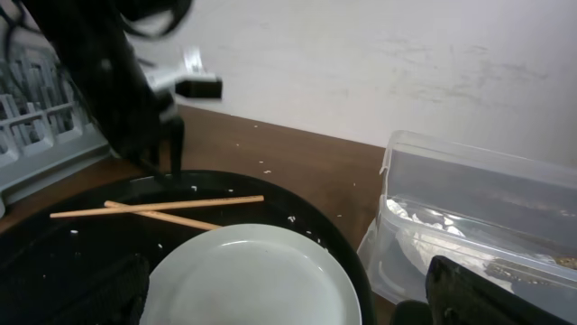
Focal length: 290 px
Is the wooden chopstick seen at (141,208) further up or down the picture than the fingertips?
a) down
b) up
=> b) up
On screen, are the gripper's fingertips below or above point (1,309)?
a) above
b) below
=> a) above
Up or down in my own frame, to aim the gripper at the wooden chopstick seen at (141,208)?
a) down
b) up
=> a) down
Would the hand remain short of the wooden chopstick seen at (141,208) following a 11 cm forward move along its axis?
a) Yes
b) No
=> a) Yes
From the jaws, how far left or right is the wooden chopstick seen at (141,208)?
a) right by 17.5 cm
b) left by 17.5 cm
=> b) left by 17.5 cm
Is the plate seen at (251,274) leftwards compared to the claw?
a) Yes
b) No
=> a) Yes
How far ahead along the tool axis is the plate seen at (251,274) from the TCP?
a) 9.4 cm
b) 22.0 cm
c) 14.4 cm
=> c) 14.4 cm
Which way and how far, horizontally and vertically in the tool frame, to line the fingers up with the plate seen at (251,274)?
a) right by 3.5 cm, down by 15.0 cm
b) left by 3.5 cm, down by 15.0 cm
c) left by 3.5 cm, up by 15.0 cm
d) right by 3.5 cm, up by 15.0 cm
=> b) left by 3.5 cm, down by 15.0 cm
